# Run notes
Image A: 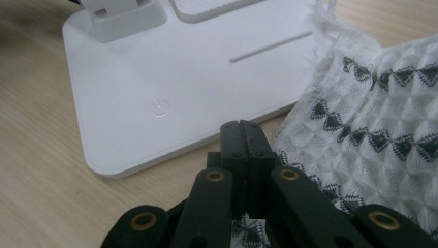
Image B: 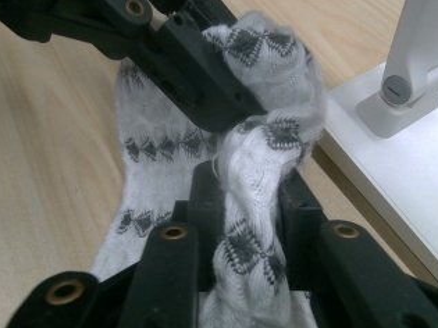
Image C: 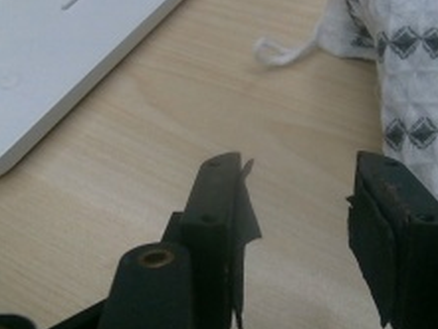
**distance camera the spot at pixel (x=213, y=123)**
about 0.187 metres

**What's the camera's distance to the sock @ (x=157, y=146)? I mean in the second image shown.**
about 0.121 metres

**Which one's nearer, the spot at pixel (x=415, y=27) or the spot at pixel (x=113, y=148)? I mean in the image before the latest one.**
the spot at pixel (x=415, y=27)

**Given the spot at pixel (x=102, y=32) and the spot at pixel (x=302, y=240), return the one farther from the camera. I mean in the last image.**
the spot at pixel (x=102, y=32)

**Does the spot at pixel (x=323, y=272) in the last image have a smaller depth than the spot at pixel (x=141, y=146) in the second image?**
no

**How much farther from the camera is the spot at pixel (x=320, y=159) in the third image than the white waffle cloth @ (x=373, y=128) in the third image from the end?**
0.075 metres

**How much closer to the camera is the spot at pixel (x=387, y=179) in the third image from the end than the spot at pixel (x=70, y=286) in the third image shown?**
0.066 metres

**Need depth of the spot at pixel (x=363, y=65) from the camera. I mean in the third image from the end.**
about 0.131 metres

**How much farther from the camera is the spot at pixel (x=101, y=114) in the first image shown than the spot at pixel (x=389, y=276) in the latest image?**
0.054 metres

